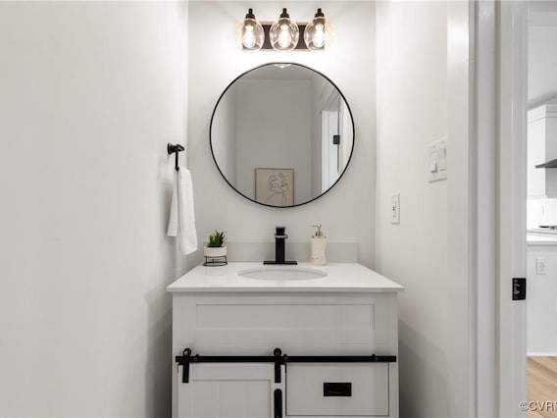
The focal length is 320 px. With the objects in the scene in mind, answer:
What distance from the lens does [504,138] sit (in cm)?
91

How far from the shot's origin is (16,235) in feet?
1.76

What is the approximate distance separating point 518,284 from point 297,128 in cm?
121

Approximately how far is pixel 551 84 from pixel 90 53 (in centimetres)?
328

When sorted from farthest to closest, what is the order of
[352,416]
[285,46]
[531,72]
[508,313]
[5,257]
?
[531,72] > [285,46] > [352,416] > [508,313] > [5,257]

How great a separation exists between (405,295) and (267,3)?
165cm

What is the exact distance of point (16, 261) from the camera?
0.53m

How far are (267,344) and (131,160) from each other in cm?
77

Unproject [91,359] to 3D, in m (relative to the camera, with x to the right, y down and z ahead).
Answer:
(-0.45, 0.36, 0.77)

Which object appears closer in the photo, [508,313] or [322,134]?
[508,313]

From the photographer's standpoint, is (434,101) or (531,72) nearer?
(434,101)

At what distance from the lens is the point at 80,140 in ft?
2.38

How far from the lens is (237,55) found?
176 centimetres

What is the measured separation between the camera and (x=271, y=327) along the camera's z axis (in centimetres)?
115

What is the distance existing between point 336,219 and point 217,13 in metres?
1.30

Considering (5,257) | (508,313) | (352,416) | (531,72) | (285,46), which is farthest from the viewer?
(531,72)

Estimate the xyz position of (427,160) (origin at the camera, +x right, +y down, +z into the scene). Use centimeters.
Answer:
(53, -18, 119)

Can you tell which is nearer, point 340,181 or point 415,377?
point 415,377

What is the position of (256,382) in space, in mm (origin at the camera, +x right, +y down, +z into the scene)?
(-77, 595, 1113)

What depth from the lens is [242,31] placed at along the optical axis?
5.58 feet

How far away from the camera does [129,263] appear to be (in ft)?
3.27

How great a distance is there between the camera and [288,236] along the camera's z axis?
1.75 metres

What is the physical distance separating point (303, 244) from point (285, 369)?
733mm
